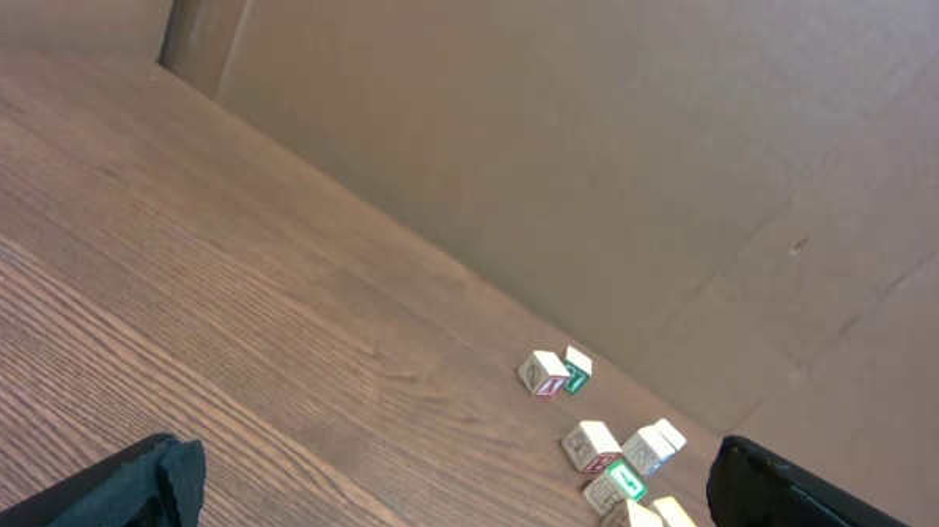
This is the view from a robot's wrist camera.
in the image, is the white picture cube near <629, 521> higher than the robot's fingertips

nope

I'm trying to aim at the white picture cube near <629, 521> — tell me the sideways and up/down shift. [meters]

0.132 meters to the right; 0.226 meters down

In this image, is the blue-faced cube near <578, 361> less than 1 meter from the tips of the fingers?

yep

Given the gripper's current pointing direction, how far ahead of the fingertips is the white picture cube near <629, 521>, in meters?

0.170 meters

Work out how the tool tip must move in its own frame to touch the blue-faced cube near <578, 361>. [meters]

0.140 meters to the right; 0.219 meters down; 0.351 meters forward

